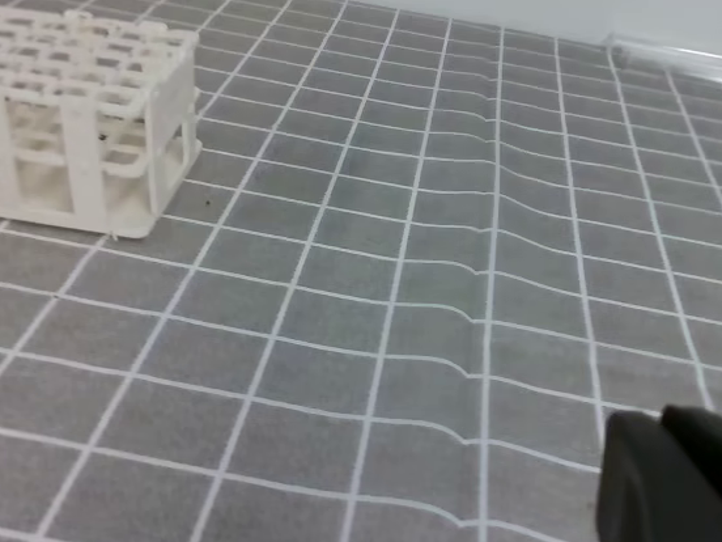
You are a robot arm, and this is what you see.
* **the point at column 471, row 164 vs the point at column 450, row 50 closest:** The point at column 471, row 164
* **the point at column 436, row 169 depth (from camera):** 48.5 cm
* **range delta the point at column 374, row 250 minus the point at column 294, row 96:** -14.2 cm
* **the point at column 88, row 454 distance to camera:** 27.5 cm
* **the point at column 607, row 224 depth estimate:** 45.6 cm
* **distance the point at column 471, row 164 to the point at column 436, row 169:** 2.6 cm
